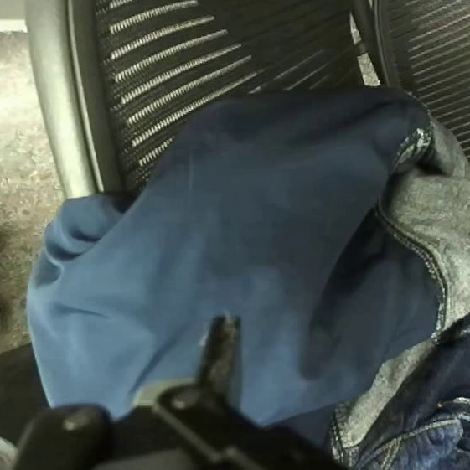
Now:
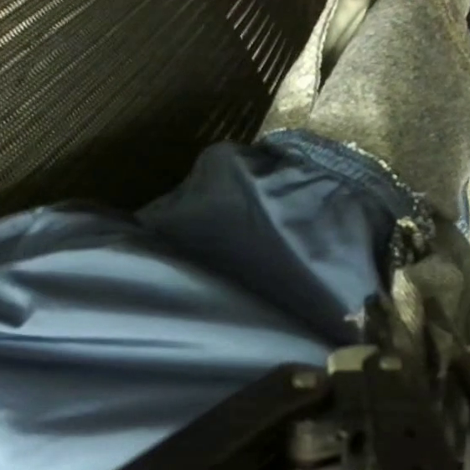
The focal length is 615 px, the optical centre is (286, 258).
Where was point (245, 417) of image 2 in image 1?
on the gripper
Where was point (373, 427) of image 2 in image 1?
on the gripper
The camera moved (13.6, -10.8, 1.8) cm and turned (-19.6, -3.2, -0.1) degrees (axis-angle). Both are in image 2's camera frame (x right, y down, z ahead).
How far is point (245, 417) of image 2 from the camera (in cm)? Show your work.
Match in image 1: it moves with the camera, so can't triangulate
Depth ≈ 10.8 cm
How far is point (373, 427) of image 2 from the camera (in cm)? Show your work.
Match in image 1: it moves with the camera, so can't triangulate
Depth ≈ 9.9 cm
